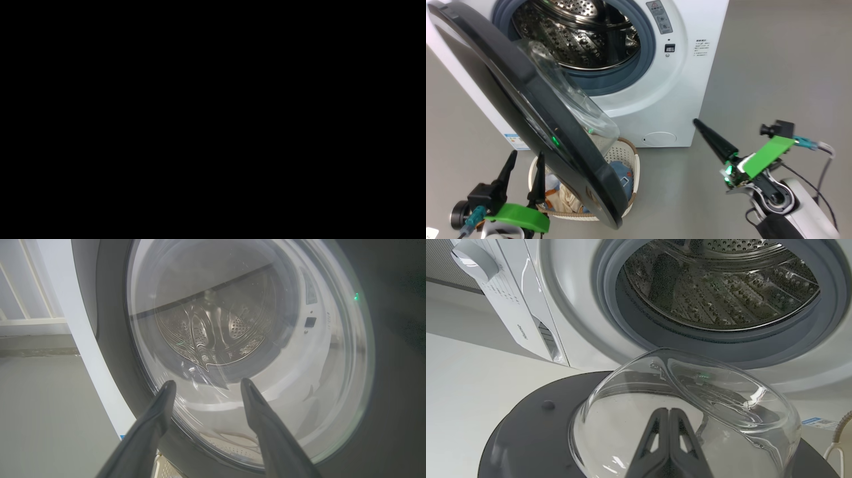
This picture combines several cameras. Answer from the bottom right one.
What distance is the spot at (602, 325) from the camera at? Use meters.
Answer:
About 0.47 m
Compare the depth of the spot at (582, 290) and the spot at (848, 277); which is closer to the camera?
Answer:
The spot at (848, 277)
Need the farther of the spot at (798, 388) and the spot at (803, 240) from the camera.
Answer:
The spot at (798, 388)
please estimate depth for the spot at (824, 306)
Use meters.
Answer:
About 0.31 m
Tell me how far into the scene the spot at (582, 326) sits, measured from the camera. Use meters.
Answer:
About 0.48 m
